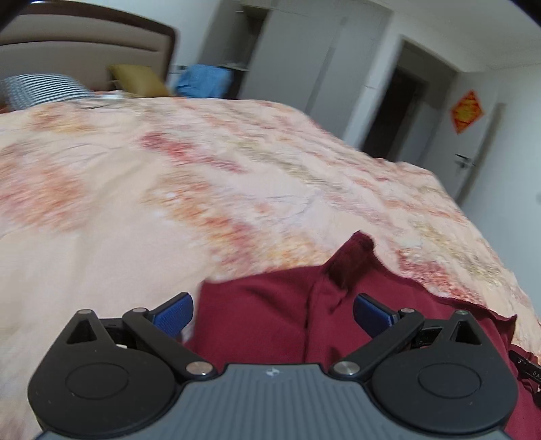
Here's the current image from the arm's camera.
<question>Estimate the camera's range to the spot at (240,117).
A. 622 mm
B. 1625 mm
C. 1006 mm
D. 2627 mm</question>
<answer>C</answer>
<question>Which of the yellow cushion at (139,80) and the floral bedspread at (169,190) is at the front, depth-wise?
A. the floral bedspread
B. the yellow cushion</question>
<answer>A</answer>
<question>How far back from the lens is the spot at (438,236)?
A. 981 mm
B. 301 mm
C. 544 mm</question>
<answer>C</answer>
<question>Which is farther from the spot the photo was taken from, the dark red garment at (271,318) or the spot at (354,152)?
A. the dark red garment at (271,318)
B. the spot at (354,152)</question>
<answer>B</answer>
<question>Which is at a greater distance from the camera, the spot at (446,257) or the spot at (185,75)?
A. the spot at (446,257)
B. the spot at (185,75)</question>
<answer>B</answer>
